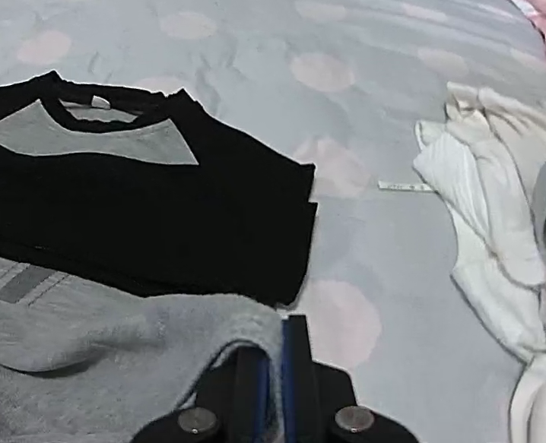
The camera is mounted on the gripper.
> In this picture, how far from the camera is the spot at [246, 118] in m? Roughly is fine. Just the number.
0.44
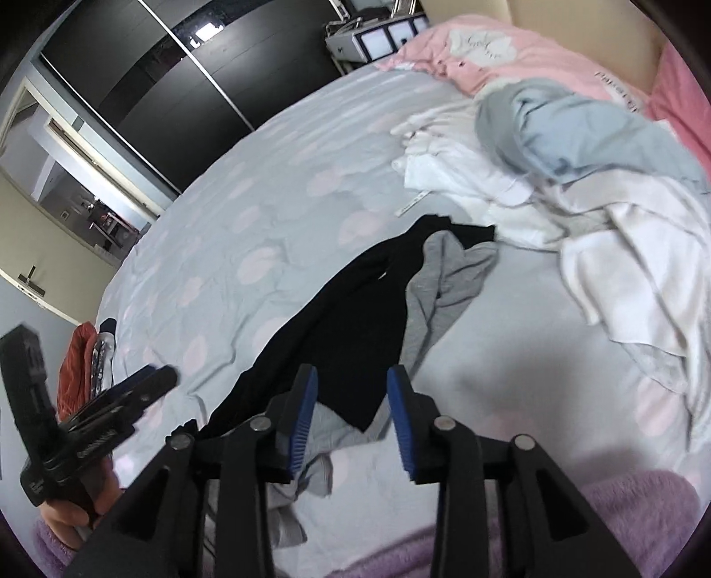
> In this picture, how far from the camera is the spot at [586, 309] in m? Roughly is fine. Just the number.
0.18
